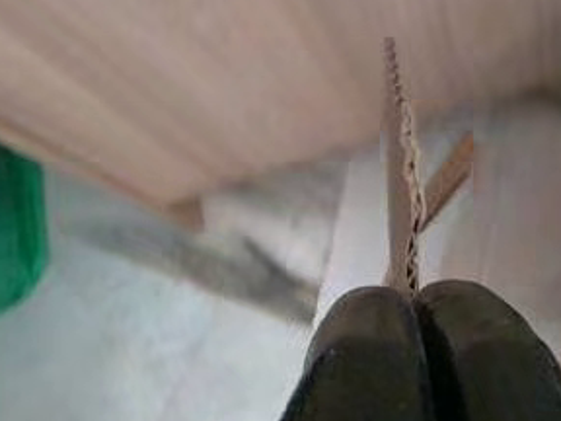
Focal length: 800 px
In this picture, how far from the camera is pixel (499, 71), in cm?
61 centimeters.
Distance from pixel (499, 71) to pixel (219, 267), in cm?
34 centimeters.
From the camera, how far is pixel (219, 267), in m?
0.80 meters.
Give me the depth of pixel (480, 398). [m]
0.07 meters.
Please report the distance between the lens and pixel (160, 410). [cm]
79 centimeters.
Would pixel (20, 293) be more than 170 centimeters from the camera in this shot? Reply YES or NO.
NO.
